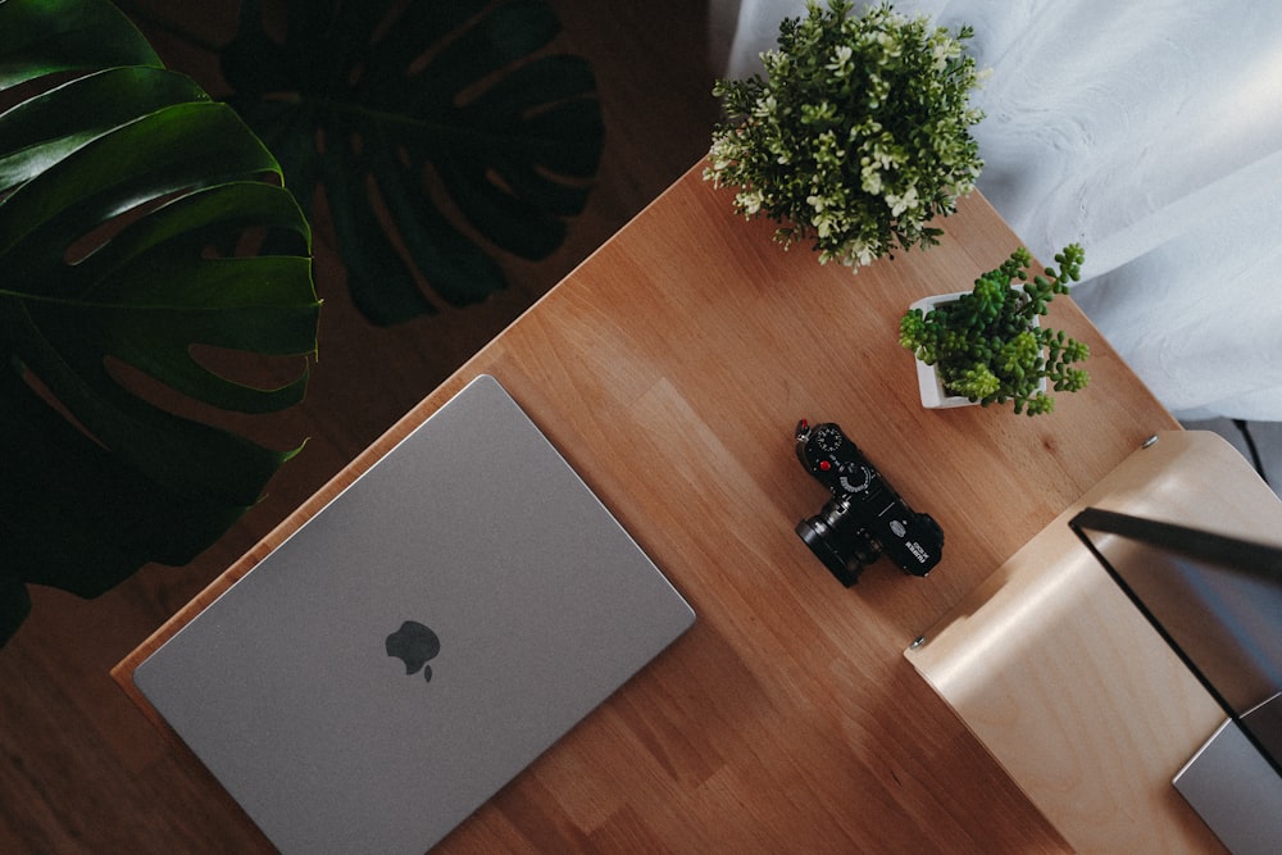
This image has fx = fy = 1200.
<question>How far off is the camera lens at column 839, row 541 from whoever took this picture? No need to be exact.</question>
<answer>about 32 inches</answer>
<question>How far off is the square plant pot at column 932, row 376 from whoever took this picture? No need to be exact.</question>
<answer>about 31 inches</answer>
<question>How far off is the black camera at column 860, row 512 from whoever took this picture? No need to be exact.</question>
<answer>about 31 inches</answer>
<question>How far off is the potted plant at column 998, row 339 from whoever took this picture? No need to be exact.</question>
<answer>about 30 inches</answer>
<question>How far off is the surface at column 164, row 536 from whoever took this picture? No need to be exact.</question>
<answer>about 30 inches</answer>
